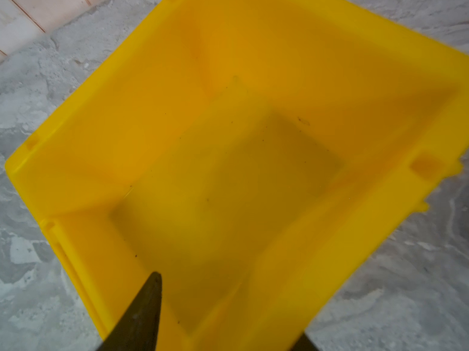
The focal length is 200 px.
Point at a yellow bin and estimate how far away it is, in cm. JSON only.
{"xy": [272, 122], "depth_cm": 14.3}
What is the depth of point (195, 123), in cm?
15.5
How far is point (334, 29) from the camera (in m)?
0.078
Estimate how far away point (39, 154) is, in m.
0.099
